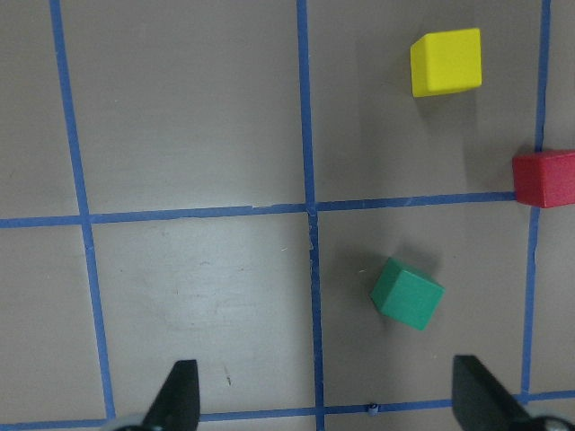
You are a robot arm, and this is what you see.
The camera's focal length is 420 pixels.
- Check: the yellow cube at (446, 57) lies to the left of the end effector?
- no
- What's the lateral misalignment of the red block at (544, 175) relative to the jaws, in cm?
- 22.6 centimeters to the right
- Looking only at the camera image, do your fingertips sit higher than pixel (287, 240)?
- no
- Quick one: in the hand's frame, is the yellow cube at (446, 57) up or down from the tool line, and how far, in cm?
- 17.5 centimeters up
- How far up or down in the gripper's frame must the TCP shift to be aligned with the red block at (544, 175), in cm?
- 7.0 centimeters up
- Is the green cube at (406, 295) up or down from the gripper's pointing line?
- down
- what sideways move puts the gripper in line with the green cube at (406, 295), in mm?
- 100 millimeters to the right
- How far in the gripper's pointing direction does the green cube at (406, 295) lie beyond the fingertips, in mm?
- 246 millimeters
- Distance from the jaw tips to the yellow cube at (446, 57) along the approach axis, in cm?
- 23.6 centimeters
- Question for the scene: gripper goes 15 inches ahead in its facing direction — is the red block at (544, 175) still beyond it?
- no
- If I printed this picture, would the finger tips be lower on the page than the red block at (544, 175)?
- yes
